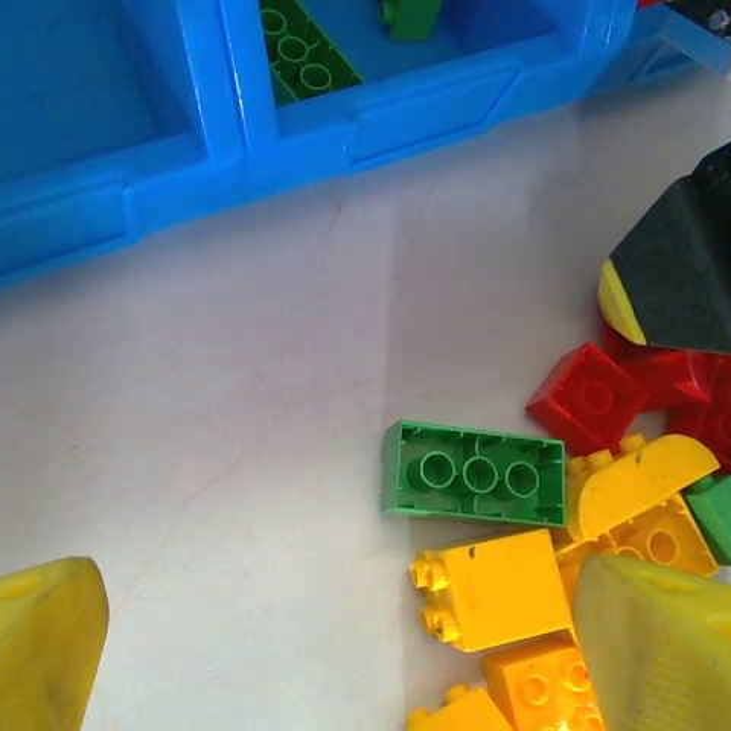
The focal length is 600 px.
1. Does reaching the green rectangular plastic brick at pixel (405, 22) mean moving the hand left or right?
right
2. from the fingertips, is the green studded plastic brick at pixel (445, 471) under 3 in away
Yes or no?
No
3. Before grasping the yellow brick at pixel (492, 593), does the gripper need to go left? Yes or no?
No
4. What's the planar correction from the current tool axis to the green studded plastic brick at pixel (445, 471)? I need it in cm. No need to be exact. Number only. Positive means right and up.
(4, -6)
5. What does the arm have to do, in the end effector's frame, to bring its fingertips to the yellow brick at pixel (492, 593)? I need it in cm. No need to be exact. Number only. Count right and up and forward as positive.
(5, -8, 7)
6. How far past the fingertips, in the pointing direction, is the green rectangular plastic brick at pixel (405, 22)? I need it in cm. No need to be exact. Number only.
25
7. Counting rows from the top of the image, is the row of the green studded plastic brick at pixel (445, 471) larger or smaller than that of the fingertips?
Smaller
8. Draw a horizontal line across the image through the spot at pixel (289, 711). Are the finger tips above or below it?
Above
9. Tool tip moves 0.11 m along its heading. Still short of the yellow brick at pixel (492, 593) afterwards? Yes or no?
No
